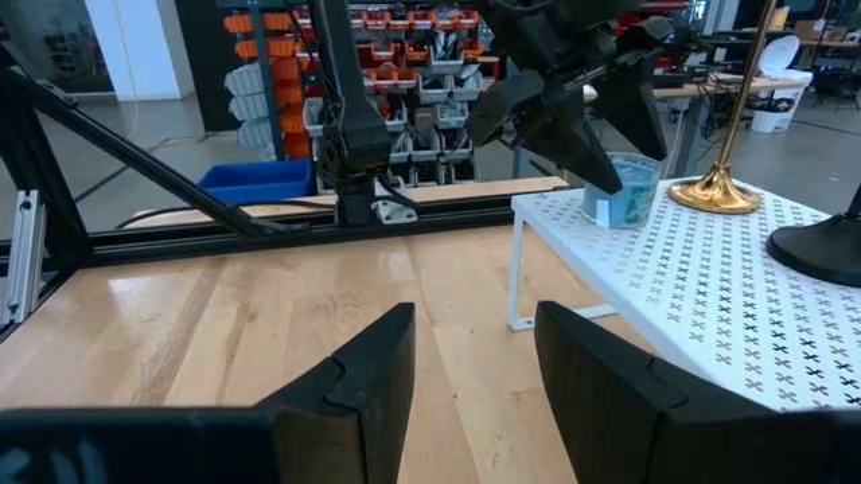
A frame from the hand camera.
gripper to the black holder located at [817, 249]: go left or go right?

That's right.

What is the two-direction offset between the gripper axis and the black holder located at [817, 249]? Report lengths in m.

Shift 0.222 m right and 0.039 m down.

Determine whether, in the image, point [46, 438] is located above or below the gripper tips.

In the image, point [46, 438] is below the gripper tips.

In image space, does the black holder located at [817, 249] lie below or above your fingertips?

The black holder located at [817, 249] appears above the fingertips in the camera image.

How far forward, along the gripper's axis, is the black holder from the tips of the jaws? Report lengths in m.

0.146 m along the approach axis.

